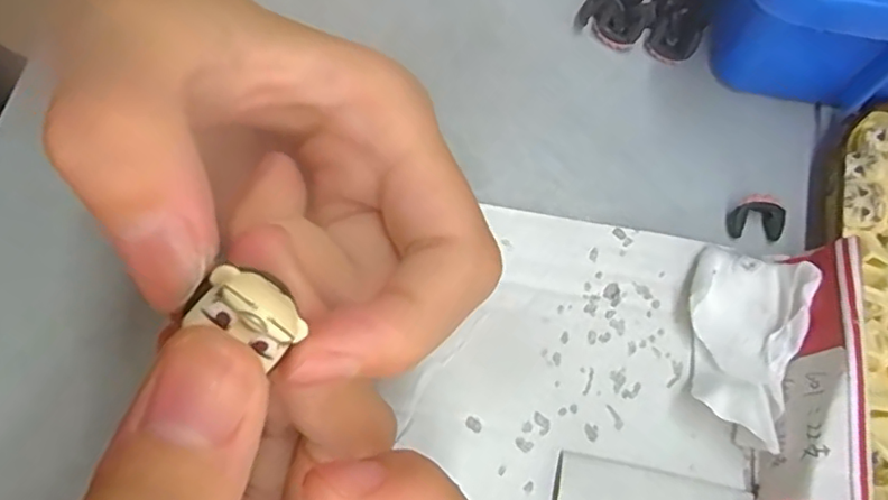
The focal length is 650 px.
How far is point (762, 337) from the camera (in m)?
0.172
